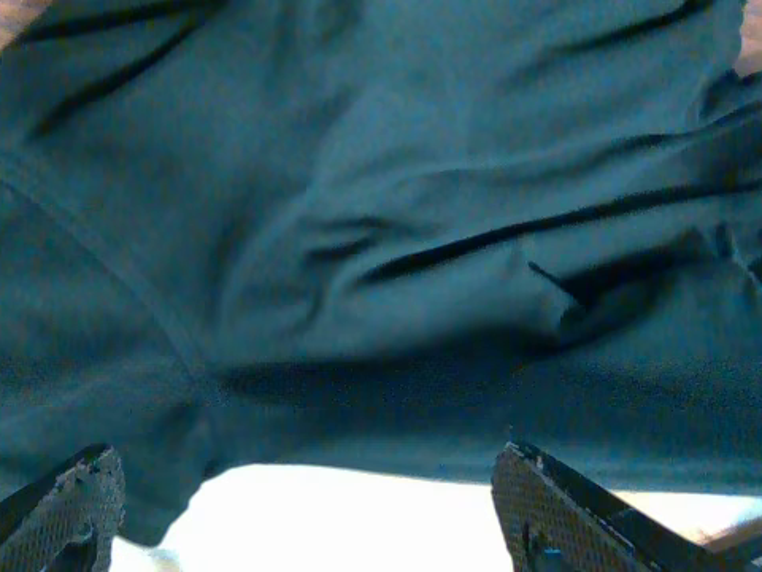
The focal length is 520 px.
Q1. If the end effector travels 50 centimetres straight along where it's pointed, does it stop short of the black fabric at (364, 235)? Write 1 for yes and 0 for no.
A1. 0

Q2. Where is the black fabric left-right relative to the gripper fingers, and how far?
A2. right by 3.0 centimetres

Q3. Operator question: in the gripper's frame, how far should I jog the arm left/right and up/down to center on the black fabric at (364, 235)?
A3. right by 3.0 centimetres; down by 2.7 centimetres

